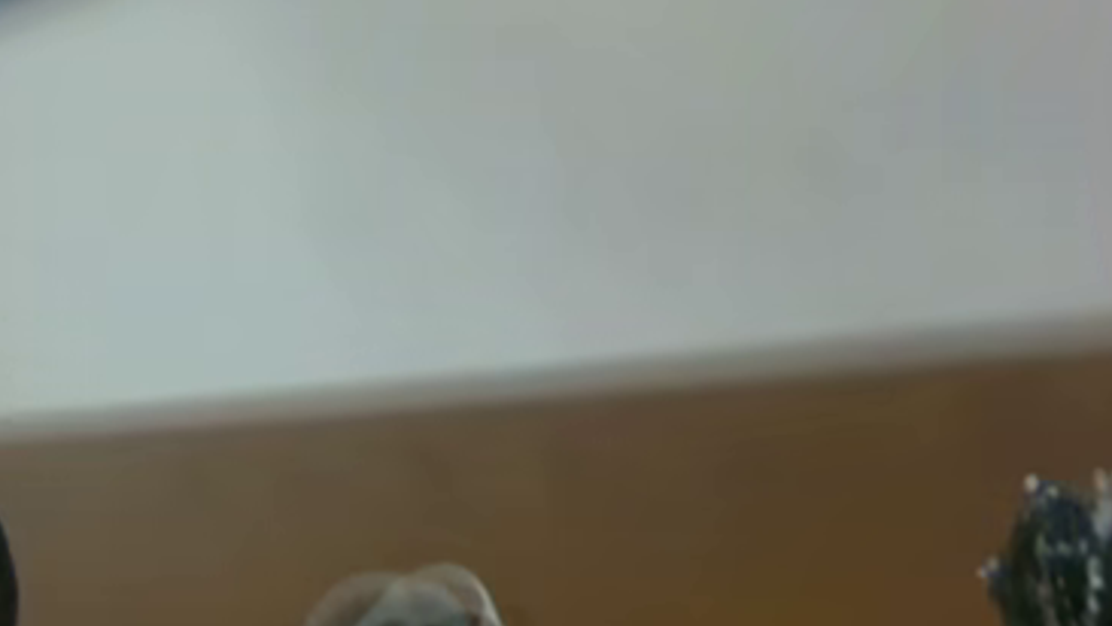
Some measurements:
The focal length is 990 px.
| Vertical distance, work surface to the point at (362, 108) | 23cm |
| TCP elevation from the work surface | 24cm |
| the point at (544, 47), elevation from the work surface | 24cm |
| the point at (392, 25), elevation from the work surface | 28cm |
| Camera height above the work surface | 30cm |
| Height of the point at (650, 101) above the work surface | 19cm |
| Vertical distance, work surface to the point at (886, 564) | 0cm |
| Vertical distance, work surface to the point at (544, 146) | 17cm |
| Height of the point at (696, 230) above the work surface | 10cm |
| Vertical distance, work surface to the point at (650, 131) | 17cm |
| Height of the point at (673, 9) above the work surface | 24cm |
